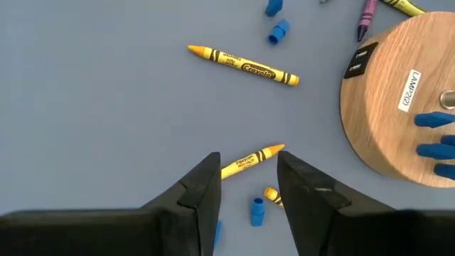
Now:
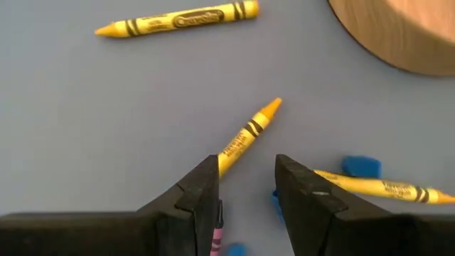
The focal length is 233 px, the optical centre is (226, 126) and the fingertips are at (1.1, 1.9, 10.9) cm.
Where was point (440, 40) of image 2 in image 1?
[384, 157]
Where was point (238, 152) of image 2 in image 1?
[245, 166]
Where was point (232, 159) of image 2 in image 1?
[239, 169]
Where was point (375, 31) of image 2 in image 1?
[355, 131]
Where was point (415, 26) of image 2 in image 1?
[375, 144]
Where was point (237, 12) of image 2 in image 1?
[284, 78]
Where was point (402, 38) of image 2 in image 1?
[367, 144]
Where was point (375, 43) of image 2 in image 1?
[353, 137]
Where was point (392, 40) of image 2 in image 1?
[362, 142]
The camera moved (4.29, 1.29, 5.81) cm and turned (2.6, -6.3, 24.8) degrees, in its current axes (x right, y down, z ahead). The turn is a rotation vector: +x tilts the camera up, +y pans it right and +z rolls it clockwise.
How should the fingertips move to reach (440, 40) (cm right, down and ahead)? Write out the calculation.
Match in image 1: (384, 157)
Lens distortion: small
With the camera's turn undone = (384, 157) rotated by (-2.6, 6.3, -24.8) degrees = (425, 89)
Disparity in y = 89 - 40 = 49 px
Pixels from centre = 89 - 126 = -37 px
Depth = (focal length * move down - pixels from centre * move ahead) / disparity = (233 * 1.29 - (-37) * 5.81) / 49 = (300.57 - (-214.97)) / 49 = 515.54 / 49 = 10.5 cm
Right of the camera ~ 9.8 cm
Down from the camera ~ -3.9 cm
From the fingertips = (right, down, depth) - fingertips = (9.8, -3.9, 10.5) - (1.1, 1.9, 10.9) = (8.7, -5.8, -0.4) cm
Would the fingertips close on that exact spot? no
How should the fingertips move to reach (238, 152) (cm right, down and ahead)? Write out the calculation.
Match in image 1: (245, 166)
Lens distortion: small
With the camera's turn undone = (245, 166) rotated by (-2.6, 6.3, -24.8) degrees = (288, 160)
Disparity in x = 288 - 238 = 50 px
Pixels from centre = 288 - 226 = 62 px
Depth = (focal length * move right - pixels from centre * move ahead) / disparity = (233 * 4.29 - 62 * 5.81) / 50 = (999.57 - 360.22) / 50 = 639.35 / 50 = 12.8 cm
Right of the camera = (x - centre x) * depth / focal length = (238 - 226) * 12.8 / 233 = 0.7 cm
Down from the camera = (y - centre y) * depth / focal length = (152 - 126) * 12.8 / 233 = 1.4 cm
From the fingertips = (right, down, depth) - fingertips = (0.7, 1.4, 12.8) - (1.1, 1.9, 10.9) = (-0.4, -0.5, 1.9) cm
Would the fingertips close on that exact spot? no
